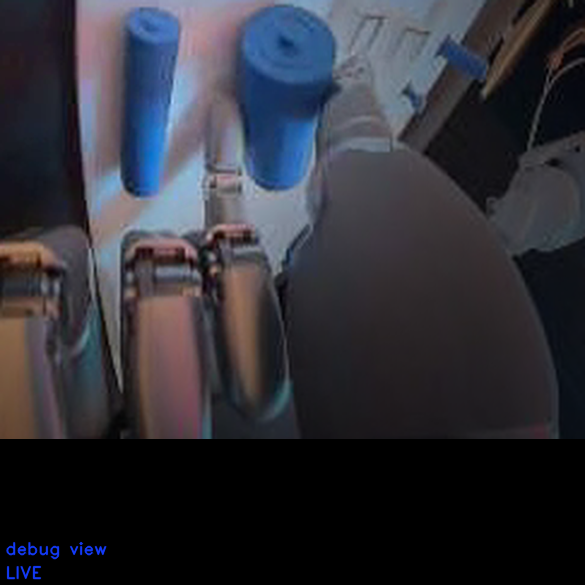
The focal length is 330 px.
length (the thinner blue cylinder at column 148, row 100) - 4.8 cm
